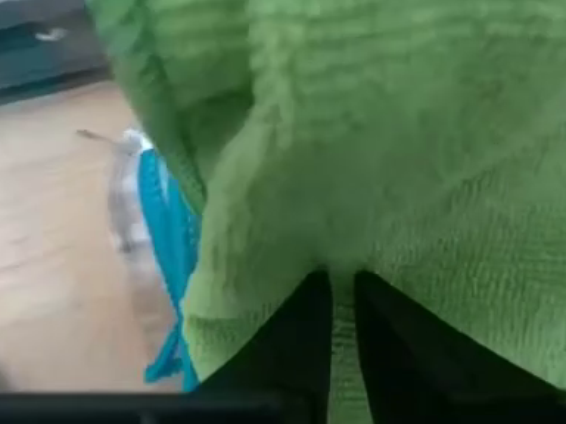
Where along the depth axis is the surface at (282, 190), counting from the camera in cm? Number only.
9.5

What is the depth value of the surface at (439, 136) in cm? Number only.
10.2

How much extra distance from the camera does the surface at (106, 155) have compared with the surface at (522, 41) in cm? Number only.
4.6

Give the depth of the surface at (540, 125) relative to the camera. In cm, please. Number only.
10.9

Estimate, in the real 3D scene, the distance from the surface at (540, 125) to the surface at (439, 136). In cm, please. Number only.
2.7

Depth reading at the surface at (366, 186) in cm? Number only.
10.1

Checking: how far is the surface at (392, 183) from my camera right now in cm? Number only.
10.4

